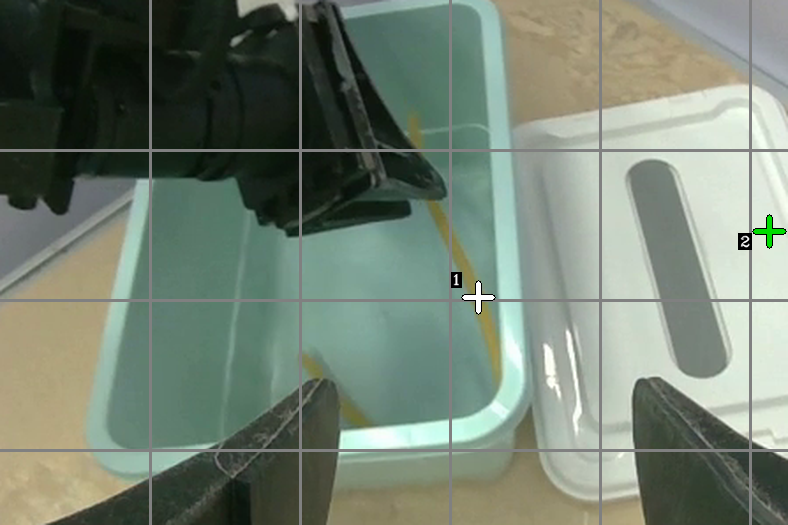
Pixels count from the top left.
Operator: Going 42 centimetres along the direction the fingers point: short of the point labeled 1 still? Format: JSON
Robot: {"result": false}
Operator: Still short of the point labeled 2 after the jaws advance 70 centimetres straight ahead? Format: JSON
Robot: {"result": false}
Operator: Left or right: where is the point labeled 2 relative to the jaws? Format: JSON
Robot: {"result": "right"}
